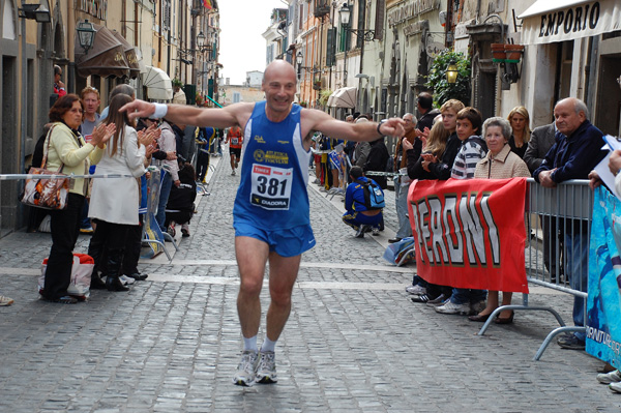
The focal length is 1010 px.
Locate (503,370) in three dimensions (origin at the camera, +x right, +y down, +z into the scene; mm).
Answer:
(1255, 1064, 6594)

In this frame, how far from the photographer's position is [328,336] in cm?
743

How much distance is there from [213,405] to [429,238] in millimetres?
3879

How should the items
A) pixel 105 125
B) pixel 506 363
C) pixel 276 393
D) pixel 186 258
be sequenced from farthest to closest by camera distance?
pixel 186 258, pixel 105 125, pixel 506 363, pixel 276 393

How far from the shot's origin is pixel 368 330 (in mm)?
7742

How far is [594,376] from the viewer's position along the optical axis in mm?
6512

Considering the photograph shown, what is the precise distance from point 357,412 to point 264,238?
1.15m

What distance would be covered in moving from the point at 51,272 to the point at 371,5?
33.5 metres

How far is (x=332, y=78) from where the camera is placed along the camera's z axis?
178 ft

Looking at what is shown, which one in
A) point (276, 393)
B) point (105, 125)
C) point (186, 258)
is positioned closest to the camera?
point (276, 393)

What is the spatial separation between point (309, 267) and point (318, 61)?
2051 inches

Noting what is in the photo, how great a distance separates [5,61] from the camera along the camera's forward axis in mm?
13953

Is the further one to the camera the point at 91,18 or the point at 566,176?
the point at 91,18

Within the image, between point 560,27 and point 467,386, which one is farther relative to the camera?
point 560,27

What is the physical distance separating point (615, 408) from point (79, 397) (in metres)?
2.99

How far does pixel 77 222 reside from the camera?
8641 mm

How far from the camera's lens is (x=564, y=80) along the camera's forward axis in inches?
655

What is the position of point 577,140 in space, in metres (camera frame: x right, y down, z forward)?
(2.01, -0.50, 7.64)

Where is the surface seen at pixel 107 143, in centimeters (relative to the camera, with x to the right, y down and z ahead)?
(-179, -56, 893)

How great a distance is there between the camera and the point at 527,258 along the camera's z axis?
8.15 meters

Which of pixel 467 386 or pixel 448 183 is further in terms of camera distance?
pixel 448 183

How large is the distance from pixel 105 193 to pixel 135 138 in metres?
0.56

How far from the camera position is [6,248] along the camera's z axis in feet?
38.5
